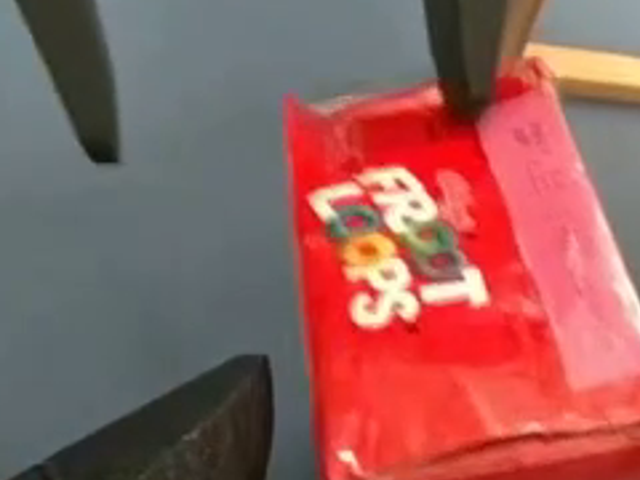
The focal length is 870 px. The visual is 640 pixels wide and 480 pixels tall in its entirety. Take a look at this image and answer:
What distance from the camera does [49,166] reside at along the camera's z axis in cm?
27.4

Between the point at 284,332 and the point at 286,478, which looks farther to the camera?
the point at 284,332

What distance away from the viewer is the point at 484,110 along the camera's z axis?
13.2cm

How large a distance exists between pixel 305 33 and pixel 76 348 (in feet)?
0.52

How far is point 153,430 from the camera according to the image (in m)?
0.09

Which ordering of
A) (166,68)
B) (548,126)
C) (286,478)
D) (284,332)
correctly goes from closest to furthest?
(548,126), (286,478), (284,332), (166,68)

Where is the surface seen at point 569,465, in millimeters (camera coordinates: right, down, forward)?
(29, 26, 97)

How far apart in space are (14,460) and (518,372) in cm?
15.0

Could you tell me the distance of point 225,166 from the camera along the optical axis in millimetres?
287

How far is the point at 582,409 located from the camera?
0.320ft

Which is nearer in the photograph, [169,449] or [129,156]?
[169,449]

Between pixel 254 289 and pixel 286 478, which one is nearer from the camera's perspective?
pixel 286 478

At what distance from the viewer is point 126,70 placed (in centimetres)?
30.8

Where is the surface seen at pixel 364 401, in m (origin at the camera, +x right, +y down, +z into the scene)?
(0.005, 0.019, 0.103)

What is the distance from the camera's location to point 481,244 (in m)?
0.12

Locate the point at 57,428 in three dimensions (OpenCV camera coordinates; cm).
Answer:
(-6.1, 4.5, 22.1)

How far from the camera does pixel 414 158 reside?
5.03 inches

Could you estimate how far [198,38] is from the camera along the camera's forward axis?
327mm

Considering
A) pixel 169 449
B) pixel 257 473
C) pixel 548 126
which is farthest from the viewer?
pixel 548 126

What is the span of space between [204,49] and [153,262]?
0.10 metres

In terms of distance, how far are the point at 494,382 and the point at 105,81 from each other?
0.221 feet
